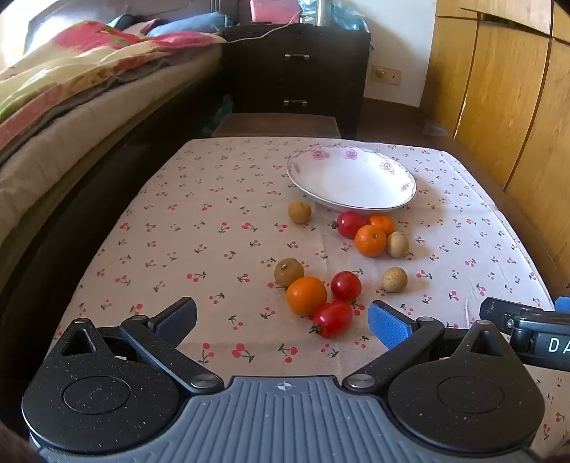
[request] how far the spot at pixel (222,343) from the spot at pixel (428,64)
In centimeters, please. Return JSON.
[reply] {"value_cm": 158.9}
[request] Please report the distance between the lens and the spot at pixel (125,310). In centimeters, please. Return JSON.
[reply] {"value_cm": 21.4}
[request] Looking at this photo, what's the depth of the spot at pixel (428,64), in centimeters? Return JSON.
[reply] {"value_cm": 106.0}
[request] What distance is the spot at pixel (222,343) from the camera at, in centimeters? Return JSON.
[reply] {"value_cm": 20.4}
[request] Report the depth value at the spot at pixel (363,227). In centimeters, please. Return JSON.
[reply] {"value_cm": 28.9}
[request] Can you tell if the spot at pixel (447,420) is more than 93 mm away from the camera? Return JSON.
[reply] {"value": false}
